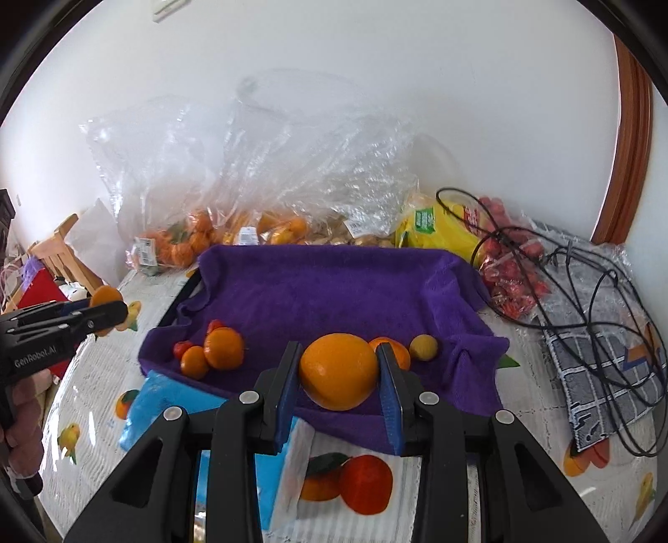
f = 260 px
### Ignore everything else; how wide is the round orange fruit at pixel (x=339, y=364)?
About 3cm across.

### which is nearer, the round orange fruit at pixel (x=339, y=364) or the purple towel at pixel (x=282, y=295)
The round orange fruit is in front.

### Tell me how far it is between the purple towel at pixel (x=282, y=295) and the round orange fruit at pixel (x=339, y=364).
It's about 23cm.

